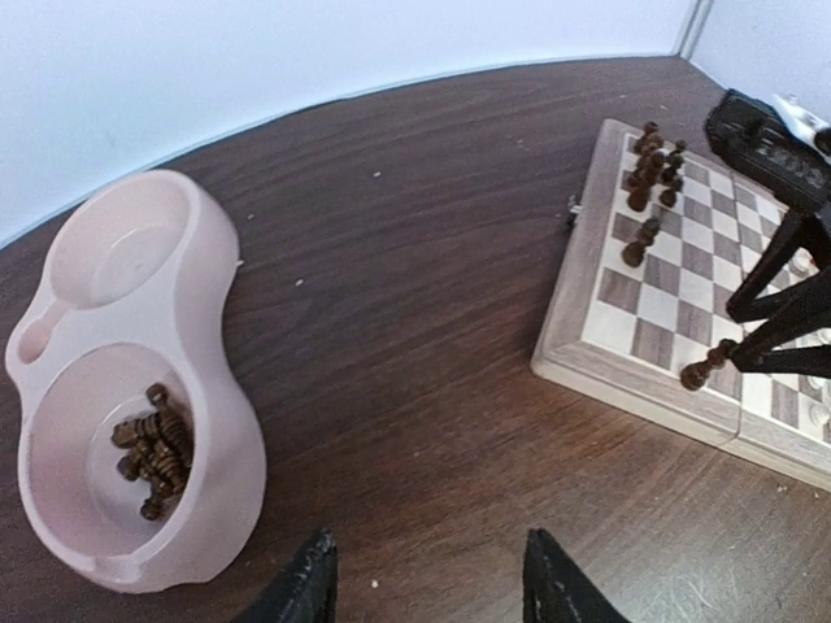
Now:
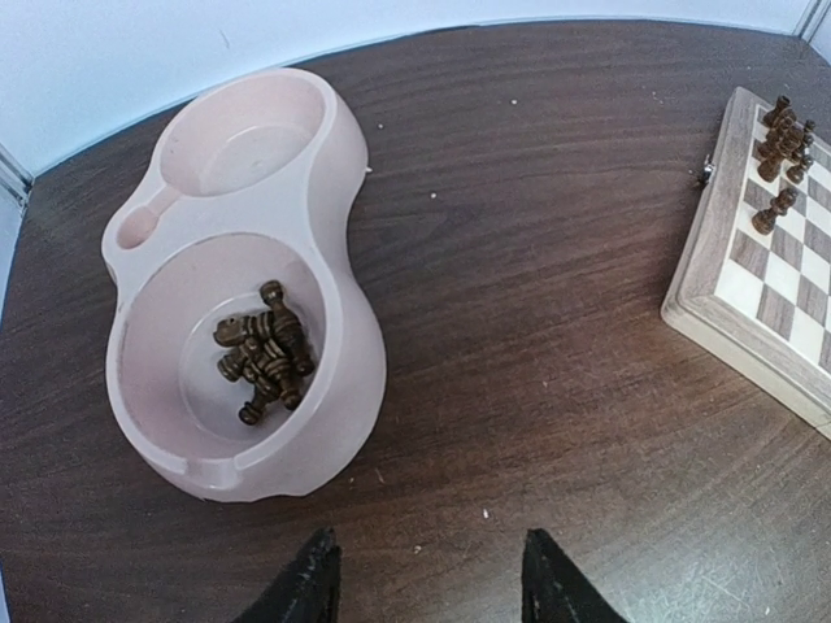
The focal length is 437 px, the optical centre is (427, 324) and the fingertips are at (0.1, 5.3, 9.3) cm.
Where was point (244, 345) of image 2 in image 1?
[137, 446]
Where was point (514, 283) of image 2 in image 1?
[380, 359]
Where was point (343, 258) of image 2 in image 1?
[216, 357]
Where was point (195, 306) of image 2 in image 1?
[92, 413]
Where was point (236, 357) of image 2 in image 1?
[132, 458]
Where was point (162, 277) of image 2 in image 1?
[58, 389]
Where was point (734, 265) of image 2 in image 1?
[602, 305]
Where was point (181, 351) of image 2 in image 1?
[85, 455]
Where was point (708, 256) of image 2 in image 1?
[573, 302]
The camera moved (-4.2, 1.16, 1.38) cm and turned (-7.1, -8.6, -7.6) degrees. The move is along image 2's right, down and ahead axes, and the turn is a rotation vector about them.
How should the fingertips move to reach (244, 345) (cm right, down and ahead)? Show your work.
Same point in image 1: (137, 446)
Lens distortion: too large to triangulate
Depth ≈ 22.7 cm
Right of the camera ≈ -10.1 cm
Down from the camera ≈ 1.2 cm
Offset = (right, down, depth) - fingertips = (-10.1, 1.2, 22.7) - (0.1, 5.3, 9.3) = (-10.2, -4.1, 13.4) cm
Would closing now pinch that exact spot? no
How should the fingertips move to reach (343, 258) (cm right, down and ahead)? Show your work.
Same point in image 1: (216, 357)
Lens distortion: too large to triangulate
Depth ≈ 24.6 cm
Right of the camera = (x - centre x) * depth / focal length = (343 - 427) * 24.6 / 437 = -4.7 cm
Down from the camera = (y - centre y) * depth / focal length = (258 - 324) * 24.6 / 437 = -3.7 cm
Offset = (right, down, depth) - fingertips = (-4.7, -3.7, 24.6) - (0.1, 5.3, 9.3) = (-4.8, -9.0, 15.3) cm
Would closing now pinch that exact spot? no
